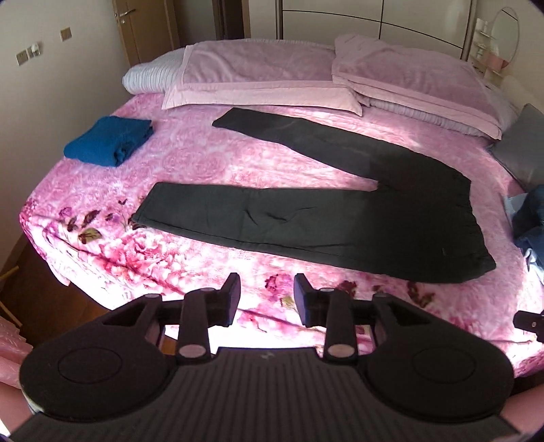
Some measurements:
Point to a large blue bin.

No large blue bin visible

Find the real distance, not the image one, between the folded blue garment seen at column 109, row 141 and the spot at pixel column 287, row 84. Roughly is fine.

Around 610 millimeters

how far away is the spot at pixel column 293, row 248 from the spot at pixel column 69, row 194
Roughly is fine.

Around 657 millimeters

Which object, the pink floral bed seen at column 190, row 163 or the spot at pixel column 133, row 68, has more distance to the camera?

The spot at pixel column 133, row 68

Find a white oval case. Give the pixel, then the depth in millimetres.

Can't see any white oval case

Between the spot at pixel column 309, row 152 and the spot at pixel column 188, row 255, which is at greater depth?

The spot at pixel column 309, row 152

